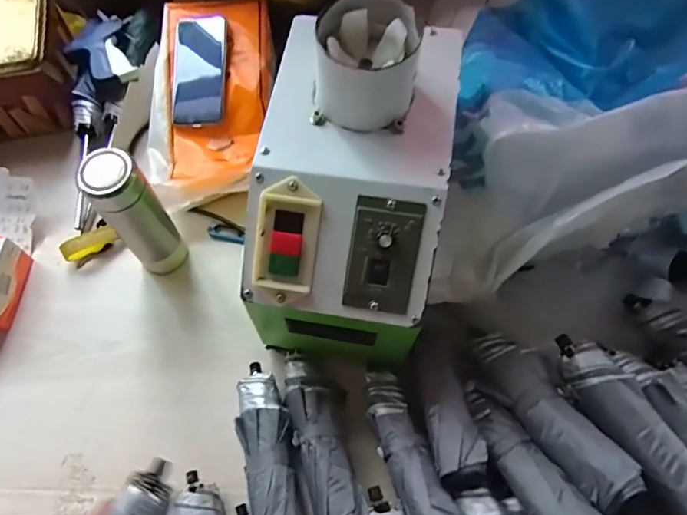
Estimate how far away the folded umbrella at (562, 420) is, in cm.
45.8
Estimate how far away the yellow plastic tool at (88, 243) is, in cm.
64.1
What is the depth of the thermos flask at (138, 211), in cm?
55.7
